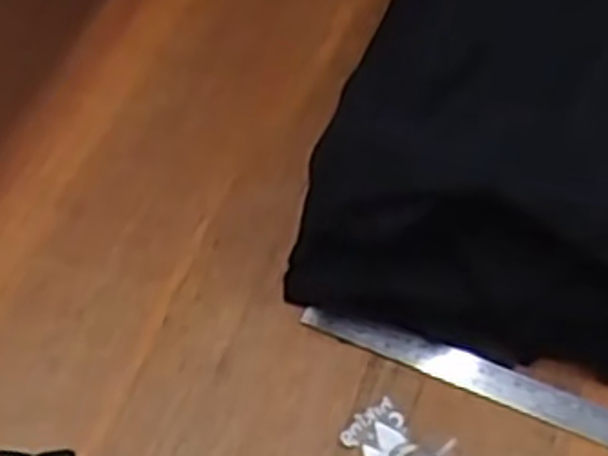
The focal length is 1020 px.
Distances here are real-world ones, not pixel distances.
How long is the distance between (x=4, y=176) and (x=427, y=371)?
1.389 ft

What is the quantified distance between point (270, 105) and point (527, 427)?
0.408 metres

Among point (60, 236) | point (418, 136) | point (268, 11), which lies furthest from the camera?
point (268, 11)

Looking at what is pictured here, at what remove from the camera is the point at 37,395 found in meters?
0.803

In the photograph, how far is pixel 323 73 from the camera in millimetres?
1038

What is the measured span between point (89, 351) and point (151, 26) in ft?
1.209

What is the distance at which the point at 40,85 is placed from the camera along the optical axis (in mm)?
1000

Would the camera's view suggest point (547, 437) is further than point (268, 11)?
No

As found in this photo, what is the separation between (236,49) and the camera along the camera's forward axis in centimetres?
103.7

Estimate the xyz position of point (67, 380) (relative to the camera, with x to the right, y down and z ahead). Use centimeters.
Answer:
(-18.6, 12.0, 81.3)

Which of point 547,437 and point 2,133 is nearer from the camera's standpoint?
point 547,437

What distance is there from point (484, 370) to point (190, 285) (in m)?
0.254

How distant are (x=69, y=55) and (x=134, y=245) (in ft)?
0.795

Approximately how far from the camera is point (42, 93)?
39.10 inches

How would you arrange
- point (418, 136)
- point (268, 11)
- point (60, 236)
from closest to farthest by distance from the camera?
point (418, 136), point (60, 236), point (268, 11)

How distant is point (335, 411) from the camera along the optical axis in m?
0.794

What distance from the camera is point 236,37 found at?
3.422 feet

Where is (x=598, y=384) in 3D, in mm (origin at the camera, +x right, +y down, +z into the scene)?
(229, 122, 796)

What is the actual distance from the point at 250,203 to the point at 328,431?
0.239 meters

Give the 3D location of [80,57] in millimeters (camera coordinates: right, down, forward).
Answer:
(-223, -171, 1015)

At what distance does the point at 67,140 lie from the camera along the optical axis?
3.143 ft

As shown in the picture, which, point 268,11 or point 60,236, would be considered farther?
point 268,11

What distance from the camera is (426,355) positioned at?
2.700 feet
